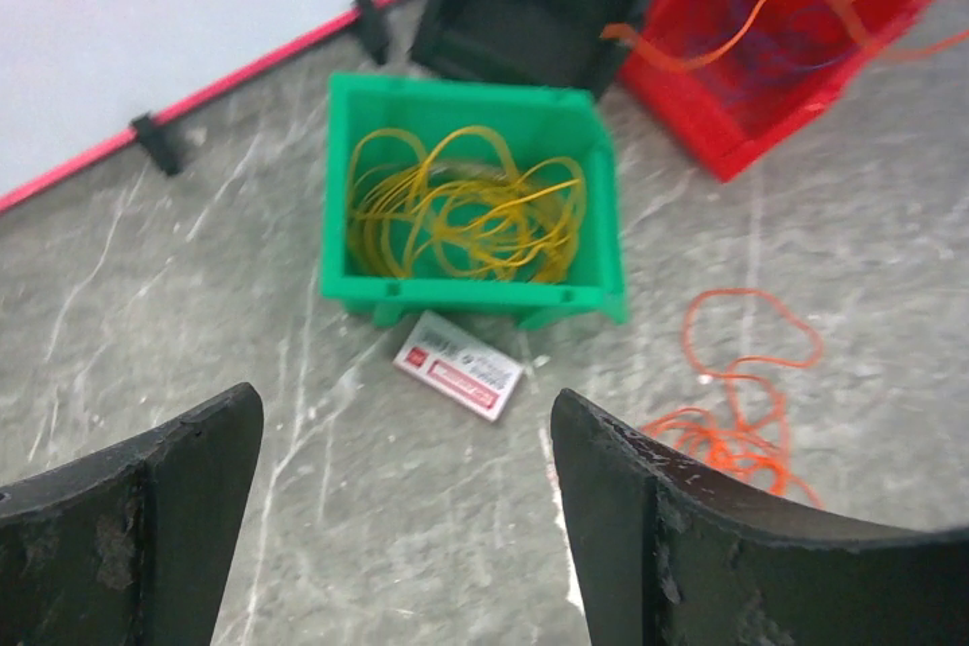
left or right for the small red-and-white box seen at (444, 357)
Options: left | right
right
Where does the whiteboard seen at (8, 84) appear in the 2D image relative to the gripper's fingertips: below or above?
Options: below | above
above
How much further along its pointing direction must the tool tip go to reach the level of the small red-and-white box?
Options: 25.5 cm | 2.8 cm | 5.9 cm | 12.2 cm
12.2 cm
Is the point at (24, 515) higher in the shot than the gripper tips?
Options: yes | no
no
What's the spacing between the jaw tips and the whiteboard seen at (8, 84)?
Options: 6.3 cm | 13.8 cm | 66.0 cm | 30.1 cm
30.1 cm
